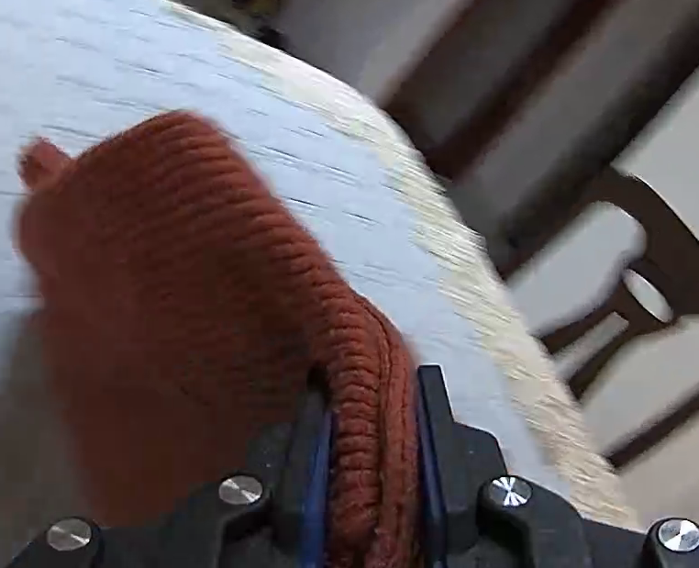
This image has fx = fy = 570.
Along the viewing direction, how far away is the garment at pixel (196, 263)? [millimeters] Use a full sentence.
The garment at pixel (196, 263) lies at roughly 126 millimeters from the camera.
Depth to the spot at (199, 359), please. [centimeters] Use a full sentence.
The spot at (199, 359) appears at a camera distance of 14.0 centimeters.
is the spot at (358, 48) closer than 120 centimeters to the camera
No
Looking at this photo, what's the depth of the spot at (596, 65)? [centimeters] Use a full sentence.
The range from the camera to the spot at (596, 65) is 267.0 centimeters.
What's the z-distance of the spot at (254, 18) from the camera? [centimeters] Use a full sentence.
Seen from the camera, the spot at (254, 18) lies at a depth of 299.3 centimeters.
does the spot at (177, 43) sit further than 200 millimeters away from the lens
Yes
